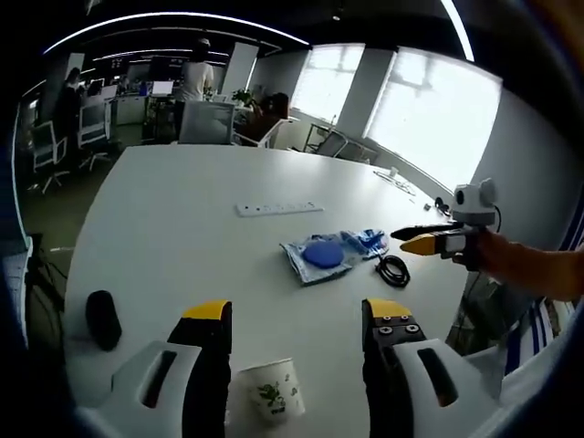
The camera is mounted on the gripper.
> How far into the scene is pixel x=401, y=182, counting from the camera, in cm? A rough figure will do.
Approximately 154 cm.
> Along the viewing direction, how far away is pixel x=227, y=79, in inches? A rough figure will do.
Approximately 168 in.
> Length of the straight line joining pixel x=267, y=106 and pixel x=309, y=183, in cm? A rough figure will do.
Approximately 178 cm.
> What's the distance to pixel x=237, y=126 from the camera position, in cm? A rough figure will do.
Approximately 212 cm.
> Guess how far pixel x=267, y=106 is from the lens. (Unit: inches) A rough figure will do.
Approximately 80 in.
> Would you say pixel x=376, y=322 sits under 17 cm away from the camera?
Yes.
